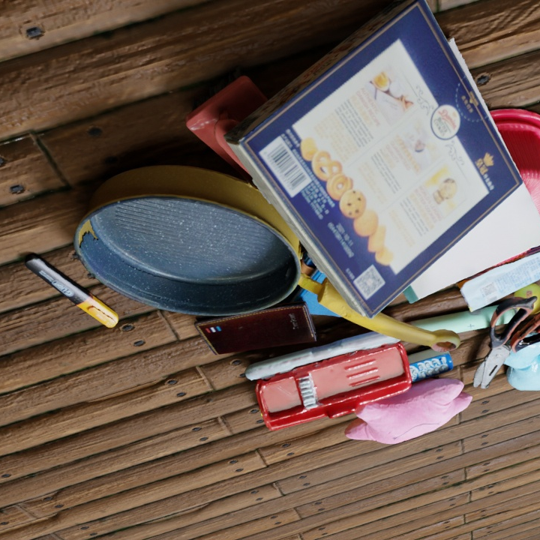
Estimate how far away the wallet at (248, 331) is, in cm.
77.2
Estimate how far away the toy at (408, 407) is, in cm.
99.1
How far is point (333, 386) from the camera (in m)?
0.829
